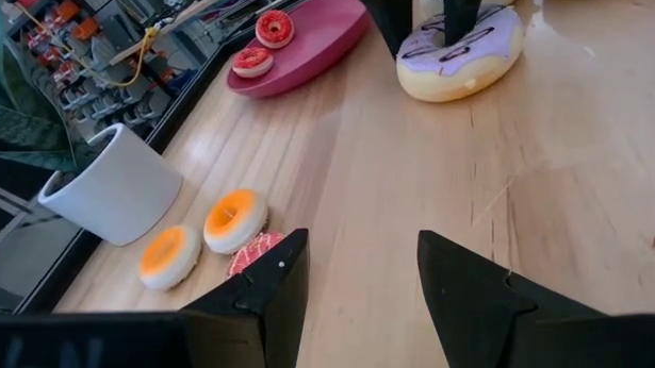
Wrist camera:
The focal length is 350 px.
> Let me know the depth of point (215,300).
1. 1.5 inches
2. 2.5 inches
2
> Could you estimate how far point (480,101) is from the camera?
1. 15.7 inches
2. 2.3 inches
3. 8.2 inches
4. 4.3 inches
3
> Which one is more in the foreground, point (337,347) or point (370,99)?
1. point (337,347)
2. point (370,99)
1
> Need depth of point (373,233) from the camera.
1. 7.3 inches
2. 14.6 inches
1
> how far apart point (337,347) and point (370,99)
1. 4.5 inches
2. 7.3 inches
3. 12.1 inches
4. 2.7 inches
2
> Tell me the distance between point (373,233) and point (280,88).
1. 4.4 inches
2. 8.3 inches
2
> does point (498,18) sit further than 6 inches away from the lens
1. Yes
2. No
1
